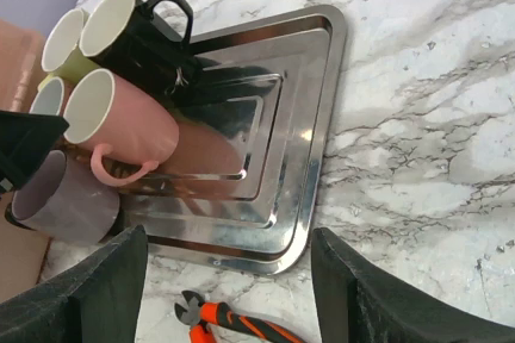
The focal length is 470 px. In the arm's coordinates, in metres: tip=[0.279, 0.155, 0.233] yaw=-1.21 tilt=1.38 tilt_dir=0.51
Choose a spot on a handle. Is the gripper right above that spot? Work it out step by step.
Handle: pixel (218, 313)
Spot straight below the gripper: (437, 323)
Gap right in the image ≈ -0.171 m
Gap up in the image ≈ 0.024 m
Image right, in the arm's axes = (cos(yaw), sin(yaw)) = (cos(-1.21), sin(-1.21)) = (0.353, -0.936)
Image up, in the arm's axes = (-sin(yaw), cos(yaw)) = (0.936, 0.353)
Move = gap right × image right + gap up × image up = -0.171 × (0.353, -0.936) + 0.024 × (0.936, 0.353) = (-0.038, 0.169) m
Target = tip + move = (0.279, 0.155) + (-0.038, 0.169) = (0.241, 0.324) m
Length of the move = √((-0.038)² + 0.169²) = 0.173 m
Lined up (within 0.02 m)? 0.173 ≥ 0.02, so no
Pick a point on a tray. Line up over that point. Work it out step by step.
Tray: pixel (229, 204)
Spot straight below the gripper: (437, 323)
Gap right in the image ≈ -0.170 m
Gap up in the image ≈ 0.128 m
Image right, in the arm's axes = (cos(yaw), sin(yaw)) = (cos(-1.21), sin(-1.21)) = (0.353, -0.936)
Image up, in the arm's axes = (-sin(yaw), cos(yaw)) = (0.936, 0.353)
Move = gap right × image right + gap up × image up = -0.170 × (0.353, -0.936) + 0.128 × (0.936, 0.353) = (0.060, 0.204) m
Target = tip + move = (0.279, 0.155) + (0.060, 0.204) = (0.339, 0.359) m
Length of the move = √(0.060² + 0.204²) = 0.213 m
Lined up before the move (within 0.02 m)? 0.213 ≥ 0.02, so no
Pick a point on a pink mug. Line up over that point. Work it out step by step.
Pink mug: pixel (117, 123)
Spot straight below the gripper: (437, 323)
Gap right in the image ≈ -0.245 m
Gap up in the image ≈ 0.207 m
Image right, in the arm's axes = (cos(yaw), sin(yaw)) = (cos(-1.21), sin(-1.21)) = (0.353, -0.936)
Image up, in the arm's axes = (-sin(yaw), cos(yaw)) = (0.936, 0.353)
Move = gap right × image right + gap up × image up = -0.245 × (0.353, -0.936) + 0.207 × (0.936, 0.353) = (0.107, 0.302) m
Target = tip + move = (0.279, 0.155) + (0.107, 0.302) = (0.386, 0.457) m
Length of the move = √(0.107² + 0.302²) = 0.320 m
Lined up before the move (within 0.02 m)? 0.320 ≥ 0.02, so no
